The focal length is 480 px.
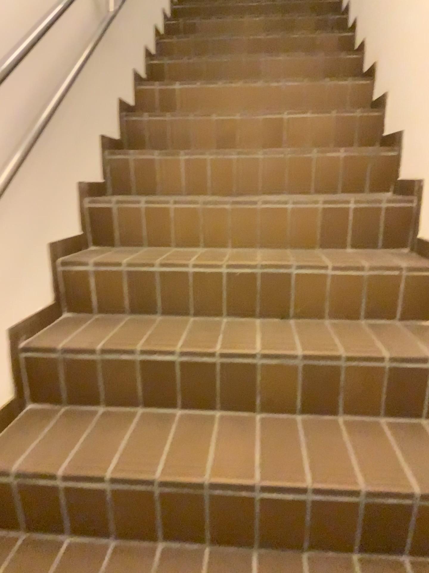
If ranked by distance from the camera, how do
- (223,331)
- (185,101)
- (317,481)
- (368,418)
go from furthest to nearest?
(185,101) → (223,331) → (368,418) → (317,481)

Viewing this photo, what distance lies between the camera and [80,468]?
41.4 inches

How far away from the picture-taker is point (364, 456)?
1069 mm

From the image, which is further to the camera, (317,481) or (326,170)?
(326,170)

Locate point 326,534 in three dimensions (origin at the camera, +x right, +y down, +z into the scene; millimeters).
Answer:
(243, 548, 1033)

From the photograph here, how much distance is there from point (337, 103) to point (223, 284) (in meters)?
1.25

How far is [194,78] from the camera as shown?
256 centimetres

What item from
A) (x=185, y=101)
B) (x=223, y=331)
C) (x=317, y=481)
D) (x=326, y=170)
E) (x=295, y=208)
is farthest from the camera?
(x=185, y=101)

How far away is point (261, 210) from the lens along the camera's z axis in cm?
172

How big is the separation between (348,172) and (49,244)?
119cm

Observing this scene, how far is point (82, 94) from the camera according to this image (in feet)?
5.56

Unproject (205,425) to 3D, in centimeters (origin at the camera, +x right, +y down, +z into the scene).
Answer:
(-2, 37, 121)

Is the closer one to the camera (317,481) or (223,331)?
(317,481)

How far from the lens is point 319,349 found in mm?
1242

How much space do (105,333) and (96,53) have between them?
1118 millimetres

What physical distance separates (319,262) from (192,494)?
0.79 m

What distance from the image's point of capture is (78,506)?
1073mm

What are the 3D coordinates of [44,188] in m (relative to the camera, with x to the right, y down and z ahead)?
(-0.50, -0.27, 1.41)

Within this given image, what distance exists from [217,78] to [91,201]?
1.20 metres

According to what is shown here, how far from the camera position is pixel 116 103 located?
209 cm

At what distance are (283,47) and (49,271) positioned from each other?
205 cm

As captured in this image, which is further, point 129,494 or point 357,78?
point 357,78

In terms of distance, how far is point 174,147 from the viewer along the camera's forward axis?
214 cm
